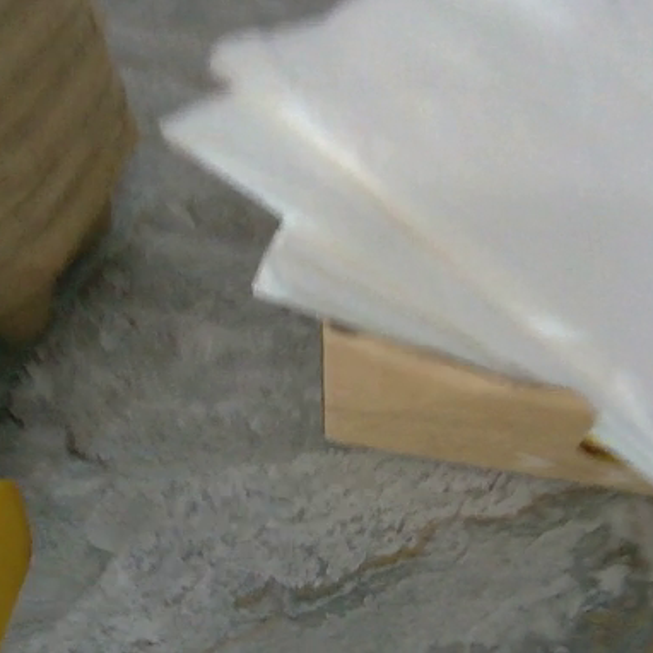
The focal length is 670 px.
Q1. am I lined up on the wooden holder at (450, 400) to within 2.1 centimeters
(A) Yes
(B) No
A1. (B) No

